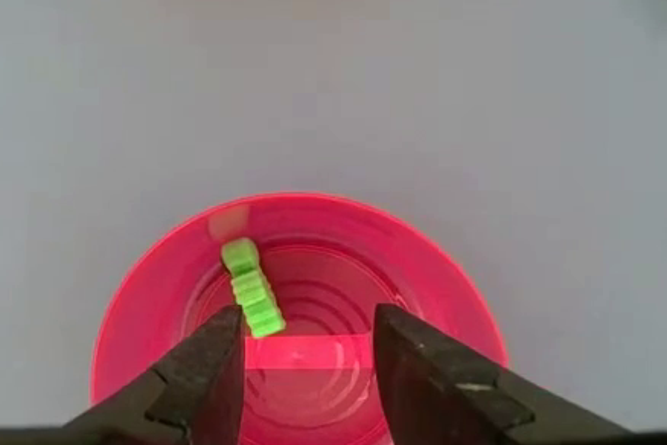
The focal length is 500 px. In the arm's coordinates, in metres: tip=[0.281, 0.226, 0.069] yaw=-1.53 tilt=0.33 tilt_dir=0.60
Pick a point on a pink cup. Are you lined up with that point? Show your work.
Pink cup: at (347, 261)
Spot straight below the gripper: (330, 280)
Error right in the image ≈ 0.005 m
Error up in the image ≈ 0.008 m
Image right, in the arm's axes = (cos(yaw), sin(yaw)) = (cos(-1.53), sin(-1.53)) = (0.041, -0.999)
Image up, in the arm's axes = (-sin(yaw), cos(yaw)) = (0.999, 0.041)
Move = error right · image right + error up · image up = 0.005 · (0.041, -0.999) + 0.008 · (0.999, 0.041) = (0.008, -0.005) m
Target = tip + move = (0.281, 0.226) + (0.008, -0.005) = (0.289, 0.221) m
Distance to move = √(0.008² + (-0.005)²) = 0.009 m
Lined up (within 0.02 m)? 0.009 < 0.02, so yes
